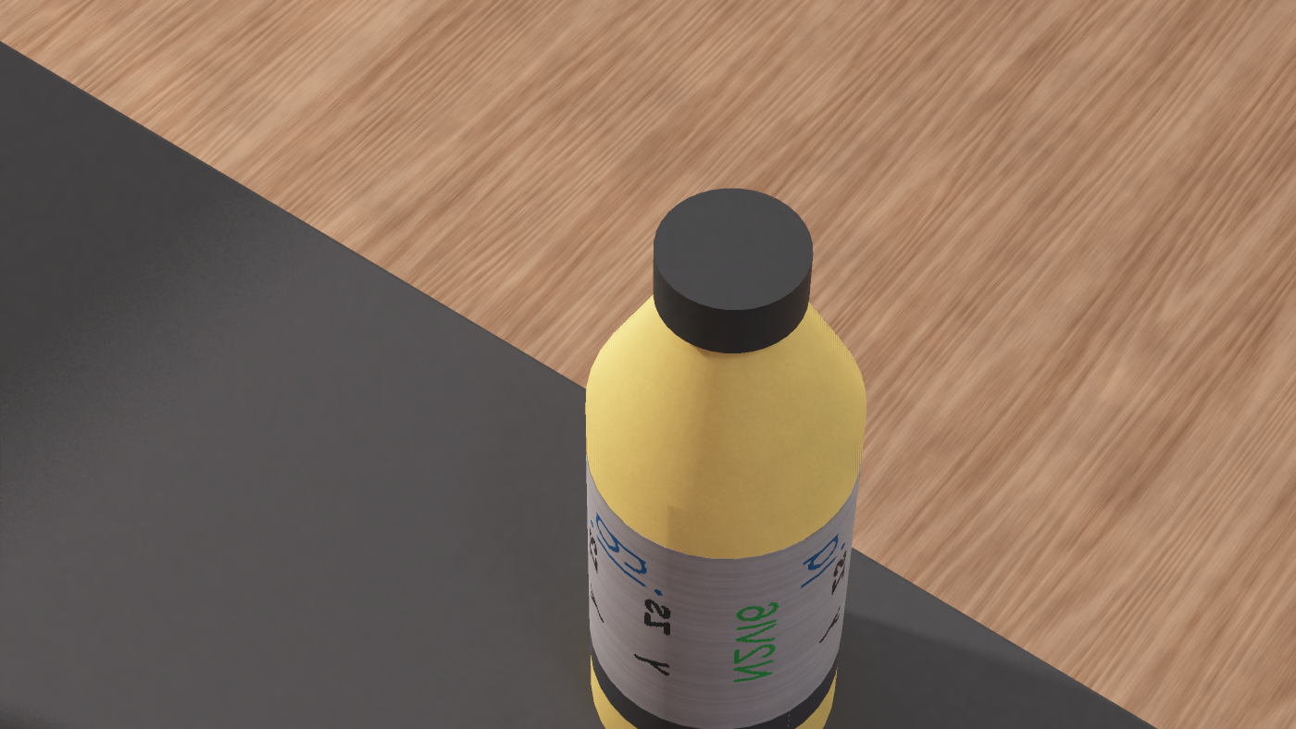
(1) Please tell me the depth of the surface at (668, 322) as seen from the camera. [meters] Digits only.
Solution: 0.52
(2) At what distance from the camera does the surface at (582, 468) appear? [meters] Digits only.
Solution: 0.67
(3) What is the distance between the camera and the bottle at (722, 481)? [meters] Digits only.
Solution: 0.53
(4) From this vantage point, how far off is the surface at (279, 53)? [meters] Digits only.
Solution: 2.05
